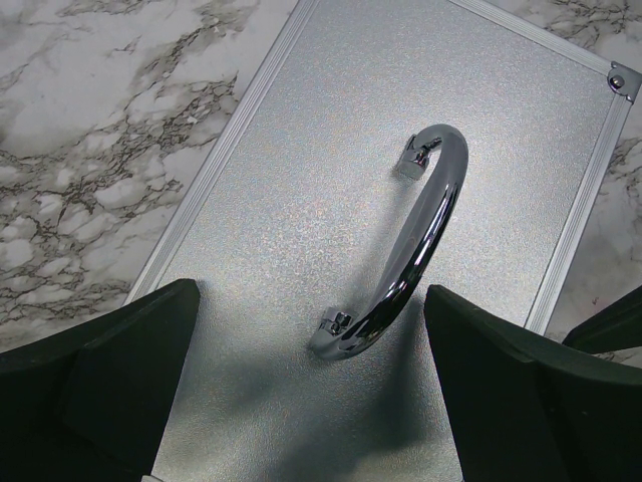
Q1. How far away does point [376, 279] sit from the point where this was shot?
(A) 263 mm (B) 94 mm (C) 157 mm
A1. C

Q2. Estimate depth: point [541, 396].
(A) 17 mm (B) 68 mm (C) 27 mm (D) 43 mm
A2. B

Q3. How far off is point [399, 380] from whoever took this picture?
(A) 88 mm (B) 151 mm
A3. B

